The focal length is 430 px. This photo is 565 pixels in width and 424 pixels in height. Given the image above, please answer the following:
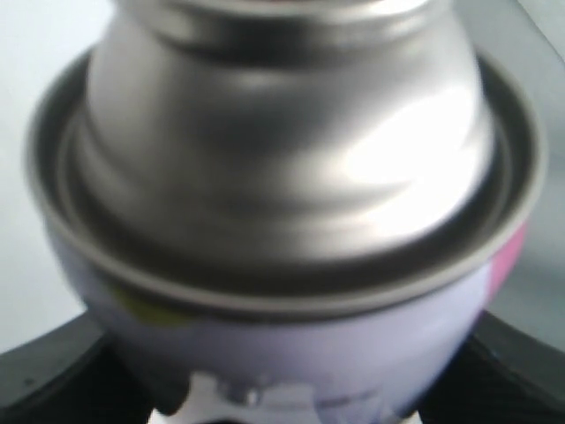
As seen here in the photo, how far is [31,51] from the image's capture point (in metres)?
0.190

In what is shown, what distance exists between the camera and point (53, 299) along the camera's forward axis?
0.623 feet

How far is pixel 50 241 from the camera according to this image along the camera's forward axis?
0.188 metres

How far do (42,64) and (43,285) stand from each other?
96 mm

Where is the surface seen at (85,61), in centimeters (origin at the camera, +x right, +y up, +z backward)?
(-9.3, 6.3, -20.8)

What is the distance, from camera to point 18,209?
182mm

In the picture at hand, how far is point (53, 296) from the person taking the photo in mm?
190

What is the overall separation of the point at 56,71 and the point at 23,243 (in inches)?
3.04

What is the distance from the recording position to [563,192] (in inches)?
10.37

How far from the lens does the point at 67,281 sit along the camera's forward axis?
0.630ft

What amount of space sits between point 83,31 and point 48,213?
3.47 inches

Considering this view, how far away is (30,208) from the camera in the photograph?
0.607 feet

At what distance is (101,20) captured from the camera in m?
0.215

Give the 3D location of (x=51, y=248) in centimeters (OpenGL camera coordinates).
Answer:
(-9.9, -2.4, -18.9)

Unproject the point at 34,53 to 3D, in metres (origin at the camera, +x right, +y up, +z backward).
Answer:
(-0.107, 0.061, -0.191)

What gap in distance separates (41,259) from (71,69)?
8.7cm
